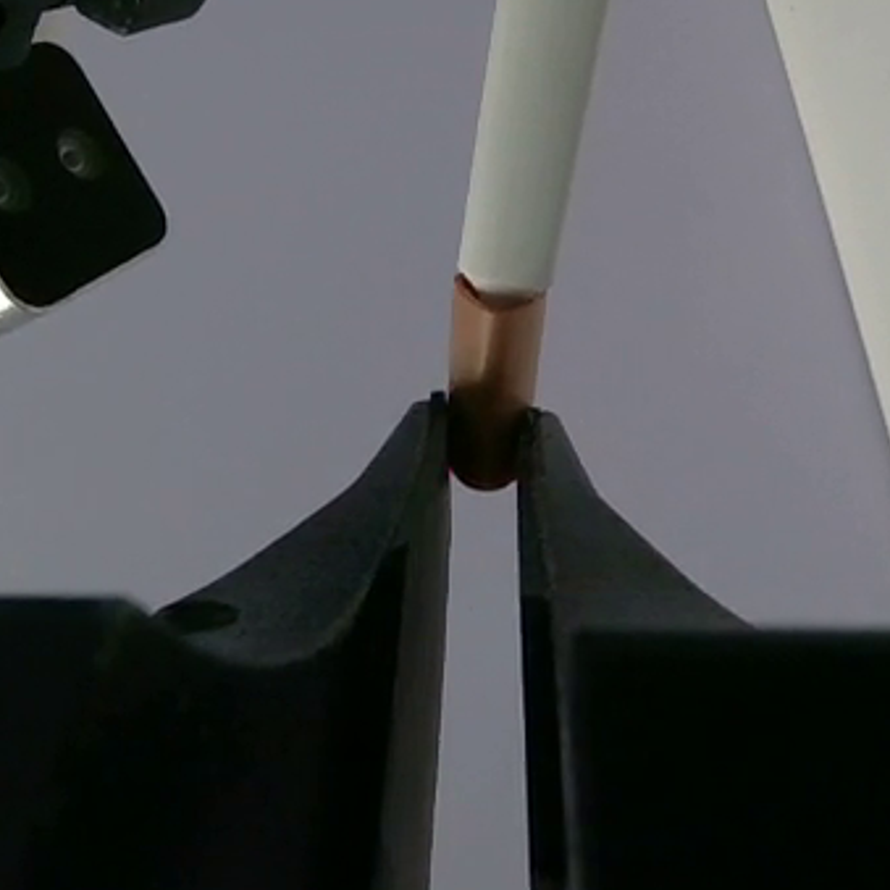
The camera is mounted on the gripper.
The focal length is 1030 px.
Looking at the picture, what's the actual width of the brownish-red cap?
approximately 0.011 meters

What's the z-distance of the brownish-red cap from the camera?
approximately 0.136 meters

